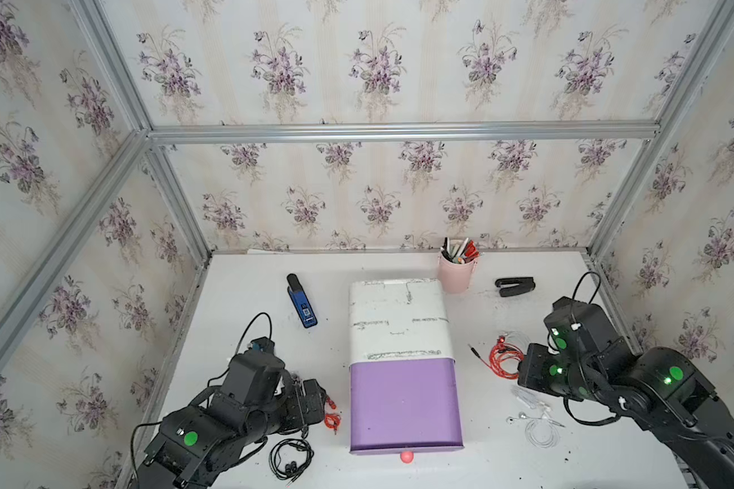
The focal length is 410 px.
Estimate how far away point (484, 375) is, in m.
0.710
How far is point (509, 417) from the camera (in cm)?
89.5
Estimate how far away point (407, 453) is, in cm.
70.9
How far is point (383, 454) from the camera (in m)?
0.704
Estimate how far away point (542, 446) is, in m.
0.861
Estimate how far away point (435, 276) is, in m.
1.162
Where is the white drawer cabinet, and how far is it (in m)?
(386, 318), 0.797 m
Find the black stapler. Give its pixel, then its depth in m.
(522, 284), 1.130 m
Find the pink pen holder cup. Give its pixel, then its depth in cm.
(458, 260), 104.3 cm
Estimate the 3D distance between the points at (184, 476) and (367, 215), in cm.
87.1
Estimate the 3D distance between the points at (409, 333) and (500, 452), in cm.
33.2
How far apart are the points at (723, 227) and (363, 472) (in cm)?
87.9
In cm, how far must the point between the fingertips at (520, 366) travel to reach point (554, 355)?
11.4
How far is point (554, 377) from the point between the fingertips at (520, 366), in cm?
13.0
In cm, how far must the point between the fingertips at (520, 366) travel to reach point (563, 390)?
14.1
